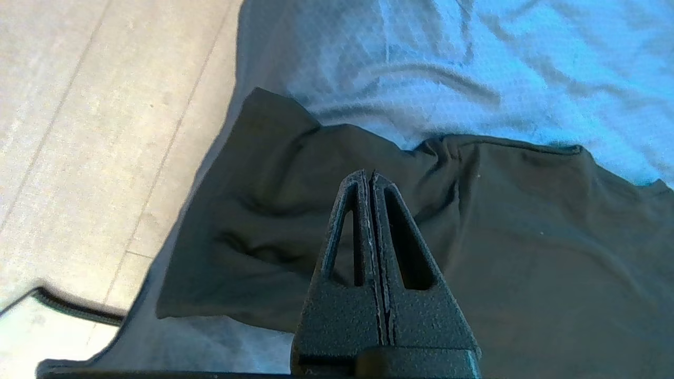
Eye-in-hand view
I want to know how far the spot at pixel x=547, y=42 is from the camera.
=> Around 30.6 centimetres.
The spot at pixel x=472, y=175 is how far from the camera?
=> Around 27.8 centimetres.
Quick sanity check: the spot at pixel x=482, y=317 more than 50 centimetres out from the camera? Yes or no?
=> No.
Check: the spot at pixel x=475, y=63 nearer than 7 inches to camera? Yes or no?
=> No.
